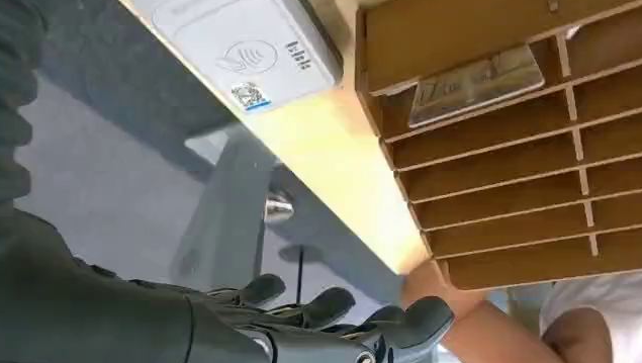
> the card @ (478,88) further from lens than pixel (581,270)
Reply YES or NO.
NO.
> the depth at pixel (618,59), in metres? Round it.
Roughly 0.21 metres.
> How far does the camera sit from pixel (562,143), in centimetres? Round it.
Roughly 25 centimetres.
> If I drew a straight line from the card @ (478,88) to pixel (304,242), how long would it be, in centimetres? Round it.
Roughly 249 centimetres.
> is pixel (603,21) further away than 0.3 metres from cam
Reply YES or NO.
NO.
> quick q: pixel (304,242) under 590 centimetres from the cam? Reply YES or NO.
YES.
